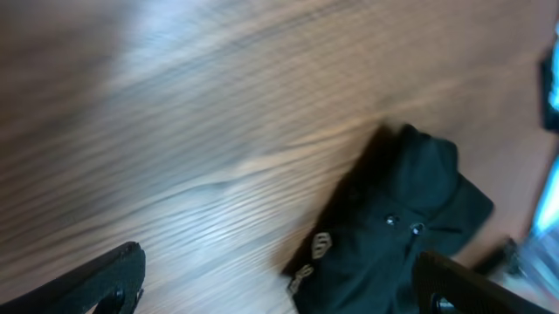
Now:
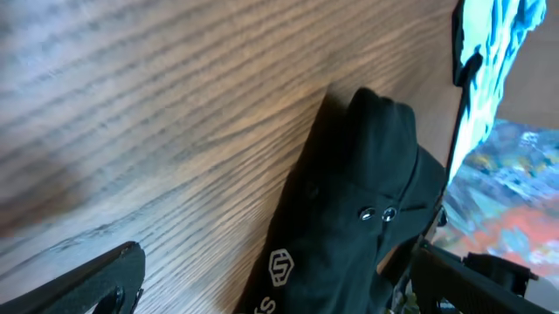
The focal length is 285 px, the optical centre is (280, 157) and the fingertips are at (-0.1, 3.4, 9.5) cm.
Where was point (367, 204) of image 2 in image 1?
[393, 212]
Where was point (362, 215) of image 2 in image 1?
[388, 219]
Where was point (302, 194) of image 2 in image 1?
[347, 196]
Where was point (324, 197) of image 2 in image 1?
[362, 200]
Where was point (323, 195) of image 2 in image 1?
[362, 199]
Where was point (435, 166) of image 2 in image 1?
[479, 200]
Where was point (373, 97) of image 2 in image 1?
[414, 132]
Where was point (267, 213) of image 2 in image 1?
[318, 205]
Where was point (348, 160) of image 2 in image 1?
[384, 176]
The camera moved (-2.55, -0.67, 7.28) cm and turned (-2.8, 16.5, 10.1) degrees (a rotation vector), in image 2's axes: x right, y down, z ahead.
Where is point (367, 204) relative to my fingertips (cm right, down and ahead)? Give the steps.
Same point in image 1: (393, 212)
Lens distortion: small
Without the rotation = (393, 212) rotated by (2.8, -16.5, -10.1) degrees = (311, 182)
Disparity in x = 311 - 367 = -56 px
Pixels from centre = 311 - 280 = 31 px
Depth = (focal length * move right - pixels from centre * move ahead) / disparity = (285 * (-2.55) - 31 * 7.28) / (-56) = (-726.75 - 225.68) / (-56) = -952.43 / (-56) = 17.0 cm
Right of the camera = (x - centre x) * depth / focal length = (367 - 280) * 17.0 / 285 = 5.2 cm
Down from the camera = (y - centre y) * depth / focal length = (204 - 157) * 17.0 / 285 = 2.8 cm
From the fingertips = (right, down, depth) - fingertips = (5.2, 2.8, 17.0) - (-0.1, 3.4, 9.5) = (5.3, -0.6, 7.5) cm
Between the fingers? no
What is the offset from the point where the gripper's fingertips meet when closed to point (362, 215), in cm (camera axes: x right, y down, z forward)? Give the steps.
Same point in image 1: (388, 219)
Lens distortion: small
Without the rotation = (388, 219) rotated by (2.8, -16.5, -10.1) degrees = (308, 189)
Disparity in x = 308 - 362 = -54 px
Pixels from centre = 308 - 280 = 28 px
Depth = (focal length * move right - pixels from centre * move ahead) / disparity = (285 * (-2.55) - 28 * 7.28) / (-54) = (-726.75 - 203.84) / (-54) = -930.59 / (-54) = 17.2 cm
Right of the camera = (x - centre x) * depth / focal length = (362 - 280) * 17.2 / 285 = 4.9 cm
Down from the camera = (y - centre y) * depth / focal length = (215 - 157) * 17.2 / 285 = 3.5 cm
From the fingertips = (right, down, depth) - fingertips = (4.9, 3.5, 17.2) - (-0.1, 3.4, 9.5) = (5.0, 0.1, 7.7) cm
Between the fingers? no
